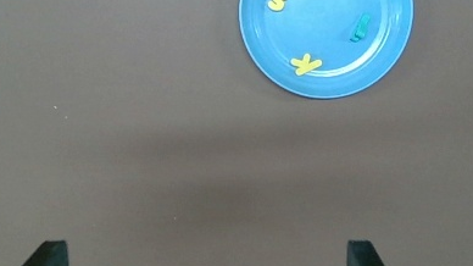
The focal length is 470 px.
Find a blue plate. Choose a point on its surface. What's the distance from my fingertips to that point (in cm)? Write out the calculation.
Where the fingertips would meet: pixel (209, 251), depth ~ 16.4 cm
Blue plate: pixel (326, 12), depth ~ 55.5 cm
Ahead = object depth - fingertip depth = 55.5 - 16.4 = 39.1 cm
Right of the fingertips ~ 11.2 cm
Down from the fingertips ~ -13.2 cm
Straight-line distance = sqrt(ahead**2 + right**2 + down**2) = sqrt(39.1**2 + 11.2**2 + (-13.2)**2) = 42.8 cm
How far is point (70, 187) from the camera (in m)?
0.588
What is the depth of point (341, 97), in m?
0.570
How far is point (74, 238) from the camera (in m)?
0.595
